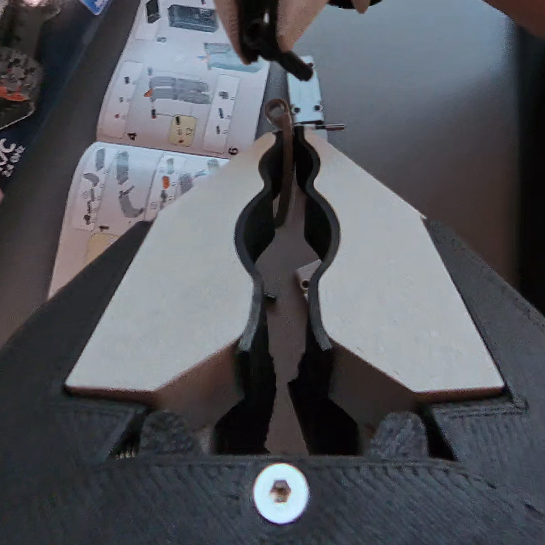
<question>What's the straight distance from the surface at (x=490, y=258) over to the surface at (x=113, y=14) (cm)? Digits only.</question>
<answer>37.5</answer>
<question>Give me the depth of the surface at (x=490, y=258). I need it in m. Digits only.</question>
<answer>0.336</answer>
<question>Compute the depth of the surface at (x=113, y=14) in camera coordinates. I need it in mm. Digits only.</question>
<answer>372</answer>
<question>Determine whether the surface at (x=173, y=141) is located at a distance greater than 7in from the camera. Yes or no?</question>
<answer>Yes</answer>
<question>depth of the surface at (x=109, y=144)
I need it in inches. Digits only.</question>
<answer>13.8</answer>
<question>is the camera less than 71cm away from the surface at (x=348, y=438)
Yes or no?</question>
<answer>Yes</answer>
